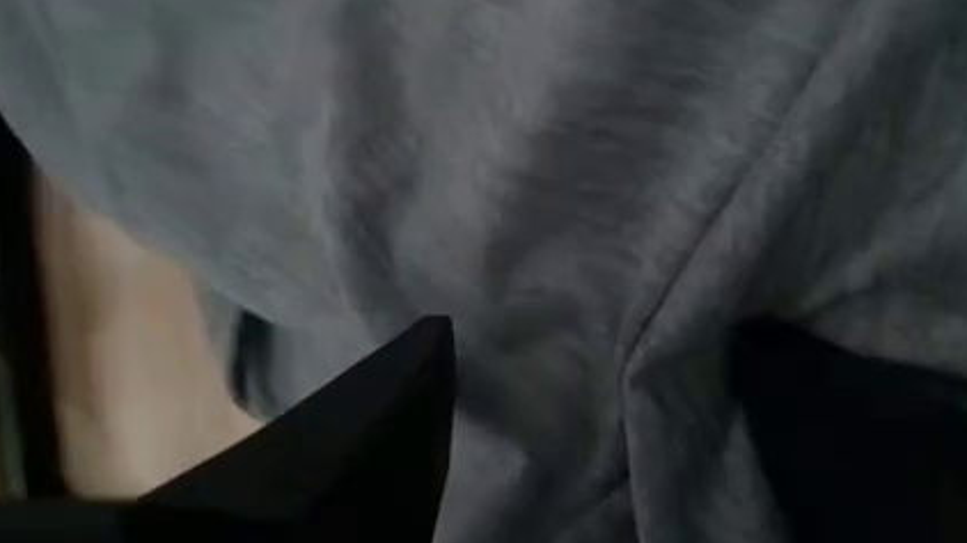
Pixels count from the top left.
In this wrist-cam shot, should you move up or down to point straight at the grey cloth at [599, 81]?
Should be up.
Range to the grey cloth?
Looks like 10.1 centimeters.
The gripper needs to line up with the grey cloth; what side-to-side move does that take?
Probably 0.3 centimeters to the left.
